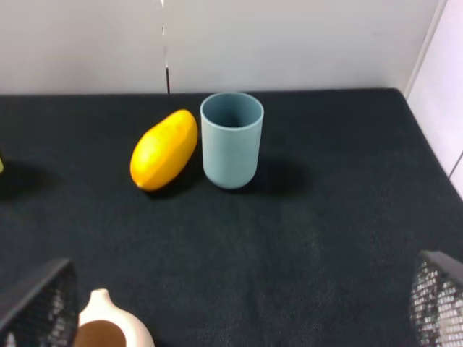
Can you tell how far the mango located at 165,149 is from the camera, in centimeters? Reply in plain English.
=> In this image, the depth of the mango located at 165,149 is roughly 51.7cm.
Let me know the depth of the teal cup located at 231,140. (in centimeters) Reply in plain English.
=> Looking through the camera, the teal cup located at 231,140 is about 47.8cm away.
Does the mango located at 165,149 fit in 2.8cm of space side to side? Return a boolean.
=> False
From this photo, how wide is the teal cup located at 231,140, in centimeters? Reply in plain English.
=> Side to side, the width of the teal cup located at 231,140 is about 6.6cm.
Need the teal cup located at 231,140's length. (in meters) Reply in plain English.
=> The estimate for the length of the teal cup located at 231,140 is 0.116m.
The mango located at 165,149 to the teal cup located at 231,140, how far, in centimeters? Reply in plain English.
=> Measured point to point, the mango located at 165,149 and the teal cup located at 231,140 are 8.8cm apart.
